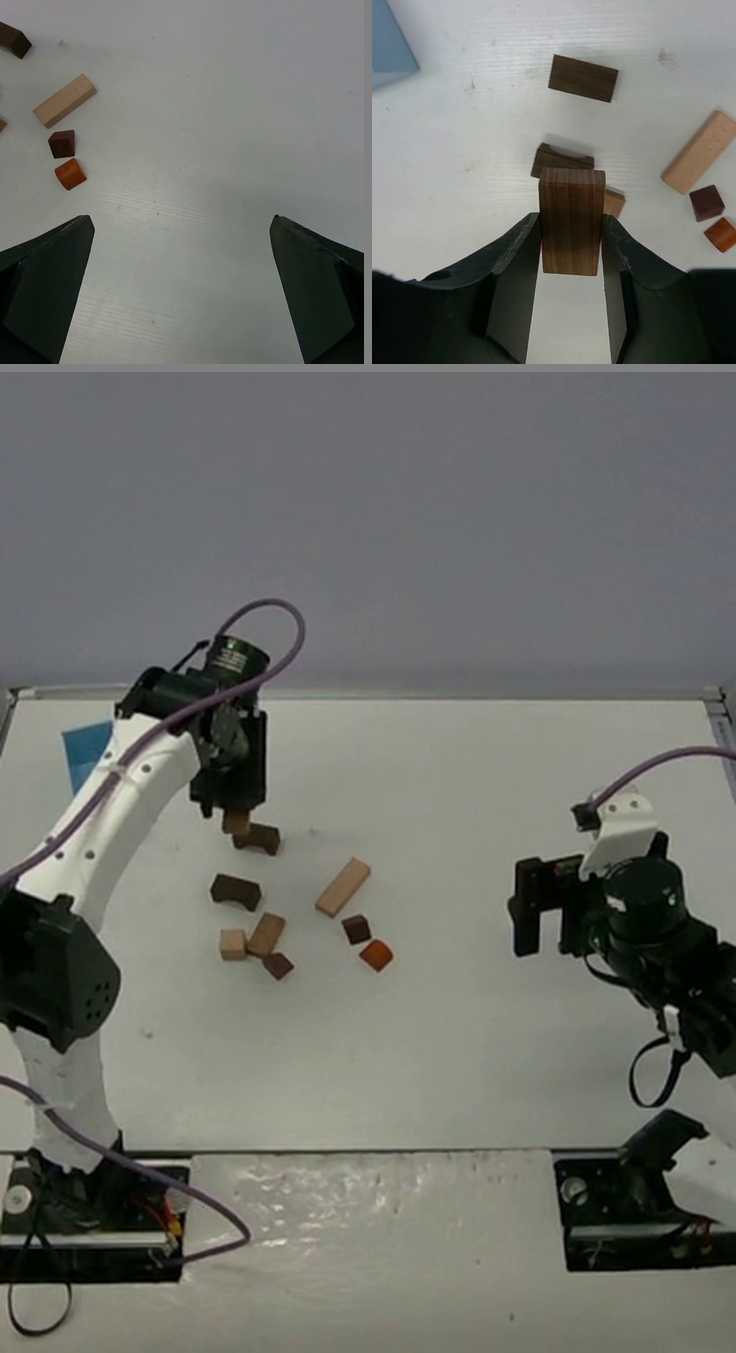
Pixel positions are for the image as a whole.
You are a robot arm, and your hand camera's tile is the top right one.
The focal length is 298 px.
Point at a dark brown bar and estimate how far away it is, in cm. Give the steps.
Pixel: (583, 77)
Edges: (551, 70), (614, 86)
Size in pixels = sqrt((614 - 551)^2 + (86 - 70)^2) = 65 px
True size ≈ 5.8 cm
Distance from the camera = focal length * true size / size in pixels = 298 * 5.8 / 65 = 26.6 cm
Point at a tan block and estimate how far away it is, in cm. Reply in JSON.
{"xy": [613, 203], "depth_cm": 32.4}
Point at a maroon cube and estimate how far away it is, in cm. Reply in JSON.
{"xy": [707, 202], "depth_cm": 32.5}
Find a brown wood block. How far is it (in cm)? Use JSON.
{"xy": [571, 219], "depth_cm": 14.1}
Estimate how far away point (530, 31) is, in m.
0.28
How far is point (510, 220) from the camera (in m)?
0.35
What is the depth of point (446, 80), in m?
0.30
